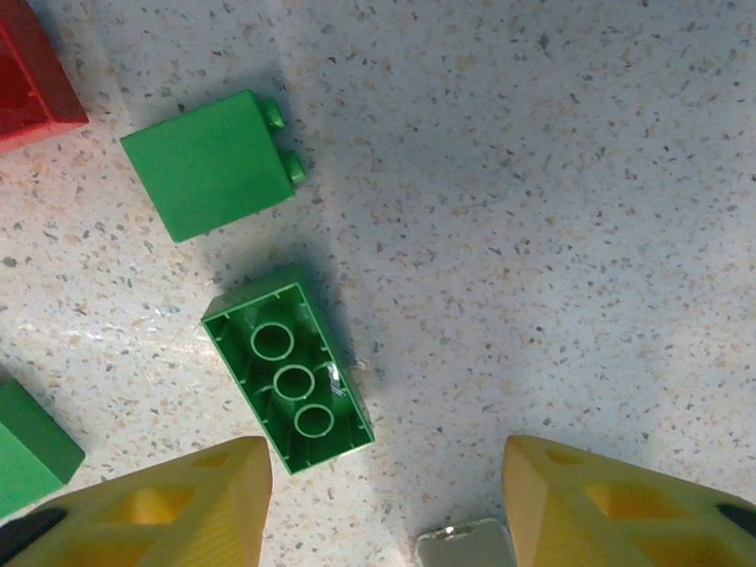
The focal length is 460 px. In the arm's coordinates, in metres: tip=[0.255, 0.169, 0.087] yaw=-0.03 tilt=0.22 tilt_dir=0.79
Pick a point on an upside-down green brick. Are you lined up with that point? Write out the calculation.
Upside-down green brick: pixel (286, 370)
Spot straight below the gripper: (352, 322)
Gap right in the picture ~ -0.023 m
Gap up in the picture ~ -0.007 m
Picture right, in the arm's axes = (cos(yaw), sin(yaw)) = (cos(-0.03), sin(-0.03)) = (1.000, -0.030)
Picture up, in the arm's axes = (-sin(yaw), cos(yaw)) = (0.030, 1.000)
Move = gap right * picture right + gap up * picture up = -0.023 * (1.000, -0.030) + (-0.007) * (0.030, 1.000) = (-0.023, -0.006) m
Target = tip + move = (0.255, 0.169) + (-0.023, -0.006) = (0.232, 0.163) m
Distance to move = sqrt((-0.023)**2 + (-0.006)**2) = 0.024 m
Lined up (within 0.02 m)? 0.024 >= 0.02, so no
